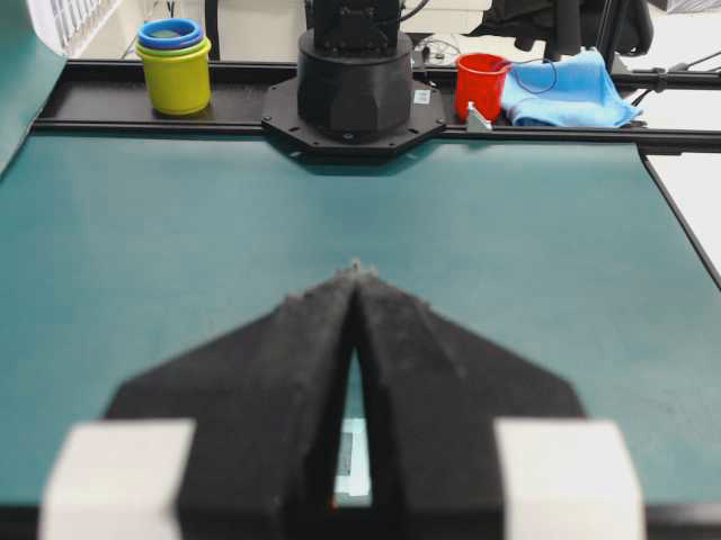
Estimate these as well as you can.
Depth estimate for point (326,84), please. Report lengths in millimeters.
Roughly 732 mm.
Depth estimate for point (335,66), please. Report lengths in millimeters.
Roughly 714 mm.
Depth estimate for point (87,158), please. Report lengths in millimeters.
Roughly 771 mm.
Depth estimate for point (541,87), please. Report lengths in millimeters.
Roughly 909 mm.
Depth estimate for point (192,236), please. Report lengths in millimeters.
Roughly 659 mm.
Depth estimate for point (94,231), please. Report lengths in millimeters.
Roughly 664 mm.
